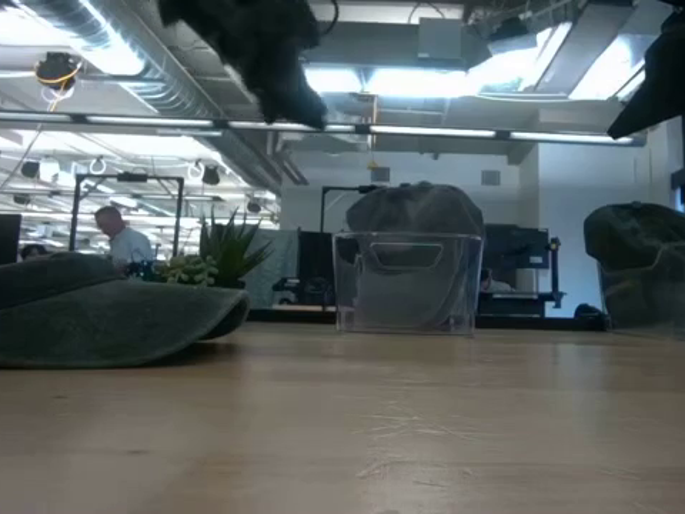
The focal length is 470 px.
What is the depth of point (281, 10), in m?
0.443
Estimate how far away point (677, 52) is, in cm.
29.8
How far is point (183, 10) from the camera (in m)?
0.510
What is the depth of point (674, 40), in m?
0.296
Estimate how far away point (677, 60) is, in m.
0.300
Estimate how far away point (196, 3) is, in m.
0.502
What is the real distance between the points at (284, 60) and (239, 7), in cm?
8.9
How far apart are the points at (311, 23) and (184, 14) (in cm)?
13.7
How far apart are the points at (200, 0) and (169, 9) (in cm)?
3.9
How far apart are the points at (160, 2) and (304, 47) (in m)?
0.155
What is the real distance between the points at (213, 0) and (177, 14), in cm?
5.2
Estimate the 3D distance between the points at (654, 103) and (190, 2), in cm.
47.7
